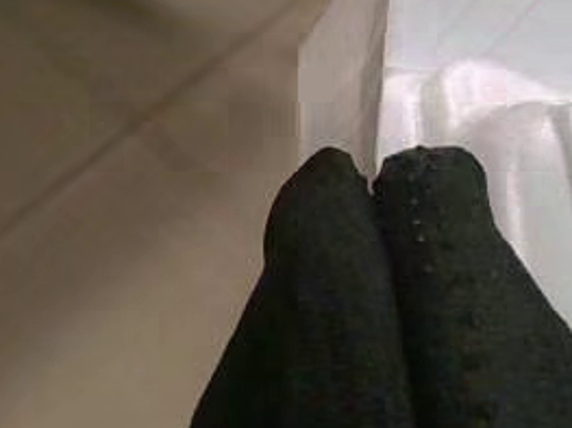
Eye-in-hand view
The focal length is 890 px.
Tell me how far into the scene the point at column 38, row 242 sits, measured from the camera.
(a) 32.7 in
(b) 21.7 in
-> a
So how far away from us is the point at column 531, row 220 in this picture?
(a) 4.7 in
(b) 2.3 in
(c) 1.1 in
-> a
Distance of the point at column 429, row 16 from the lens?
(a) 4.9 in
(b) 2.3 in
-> a
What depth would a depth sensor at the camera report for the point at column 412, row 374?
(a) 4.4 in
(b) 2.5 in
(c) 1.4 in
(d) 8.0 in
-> b
